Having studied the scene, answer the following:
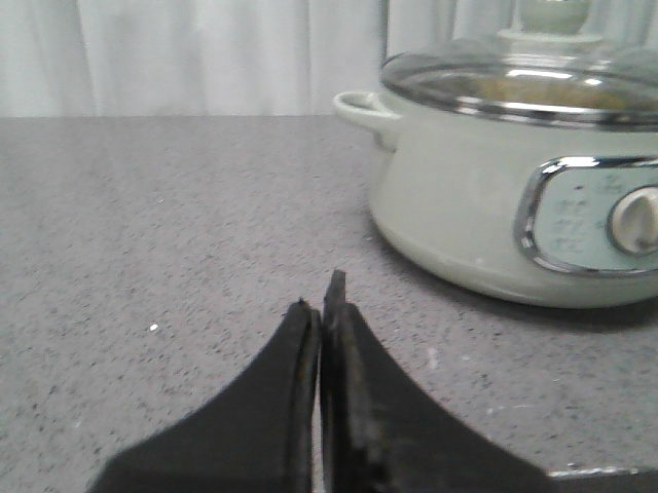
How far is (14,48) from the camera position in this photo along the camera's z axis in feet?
2.299

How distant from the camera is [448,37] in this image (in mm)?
759

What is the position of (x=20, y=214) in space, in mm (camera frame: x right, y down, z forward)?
(-283, -9, 465)

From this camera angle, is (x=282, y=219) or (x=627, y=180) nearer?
(x=627, y=180)

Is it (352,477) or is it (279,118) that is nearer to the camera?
(352,477)

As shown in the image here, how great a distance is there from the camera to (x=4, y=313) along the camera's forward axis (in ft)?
1.091

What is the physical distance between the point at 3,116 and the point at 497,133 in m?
0.739

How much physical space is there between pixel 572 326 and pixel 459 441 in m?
0.299

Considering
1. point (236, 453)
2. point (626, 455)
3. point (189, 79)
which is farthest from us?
point (189, 79)

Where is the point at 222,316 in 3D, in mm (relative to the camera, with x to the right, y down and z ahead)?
(-70, 61, 332)

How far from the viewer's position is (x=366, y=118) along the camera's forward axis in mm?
340

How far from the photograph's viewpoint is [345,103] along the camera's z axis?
38.2 centimetres

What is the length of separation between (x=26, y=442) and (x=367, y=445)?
0.247 metres

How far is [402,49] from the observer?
761 millimetres

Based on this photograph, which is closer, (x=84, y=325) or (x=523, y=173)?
(x=523, y=173)

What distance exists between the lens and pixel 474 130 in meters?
0.293

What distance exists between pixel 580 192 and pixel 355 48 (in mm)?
544

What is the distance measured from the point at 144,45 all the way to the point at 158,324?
527 millimetres

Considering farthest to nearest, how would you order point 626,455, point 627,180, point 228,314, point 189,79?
1. point 189,79
2. point 228,314
3. point 627,180
4. point 626,455

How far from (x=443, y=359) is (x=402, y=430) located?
0.243m

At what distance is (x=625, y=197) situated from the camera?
0.896 feet

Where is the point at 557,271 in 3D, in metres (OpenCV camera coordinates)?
(0.134, 0.028, 0.297)

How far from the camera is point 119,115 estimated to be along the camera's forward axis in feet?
2.491
